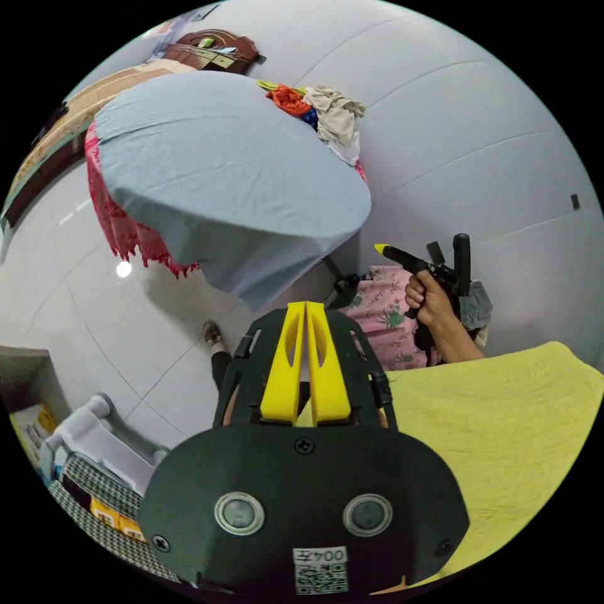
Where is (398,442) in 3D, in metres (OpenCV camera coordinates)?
(0.032, 0.045, 0.045)

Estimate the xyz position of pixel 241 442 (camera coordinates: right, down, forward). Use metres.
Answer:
(-0.020, 0.043, 0.046)

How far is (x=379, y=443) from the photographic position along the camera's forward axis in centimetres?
4.6

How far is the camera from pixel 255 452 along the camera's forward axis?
4.3cm

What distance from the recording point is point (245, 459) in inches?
1.62

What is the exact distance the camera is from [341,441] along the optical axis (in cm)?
4.7

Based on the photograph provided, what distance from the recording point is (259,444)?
0.150ft

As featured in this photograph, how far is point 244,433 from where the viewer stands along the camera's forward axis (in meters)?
0.048

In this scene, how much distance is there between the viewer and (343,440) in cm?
4.7

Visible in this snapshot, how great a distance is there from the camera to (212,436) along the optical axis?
0.150 ft

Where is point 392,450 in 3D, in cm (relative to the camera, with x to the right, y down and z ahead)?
(2.9, 4.7, 4.3)

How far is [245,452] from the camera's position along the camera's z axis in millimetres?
43
